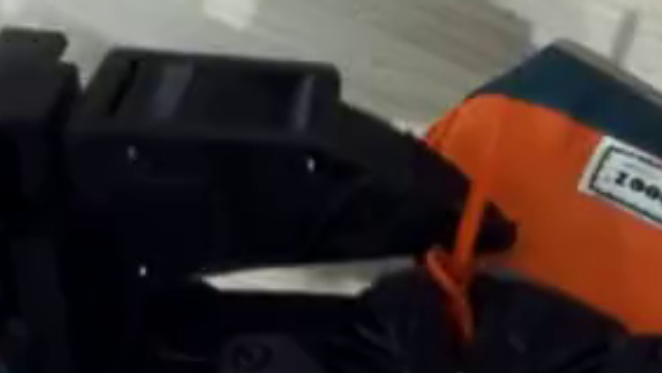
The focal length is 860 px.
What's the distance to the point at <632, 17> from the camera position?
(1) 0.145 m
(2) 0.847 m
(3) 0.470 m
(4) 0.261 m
4
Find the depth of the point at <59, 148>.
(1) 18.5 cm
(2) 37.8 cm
1
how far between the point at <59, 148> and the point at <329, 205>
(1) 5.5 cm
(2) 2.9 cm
1
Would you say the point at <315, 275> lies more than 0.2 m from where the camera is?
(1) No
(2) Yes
2
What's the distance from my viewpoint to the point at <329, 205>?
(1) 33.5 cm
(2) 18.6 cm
2
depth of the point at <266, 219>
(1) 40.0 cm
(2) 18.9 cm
2
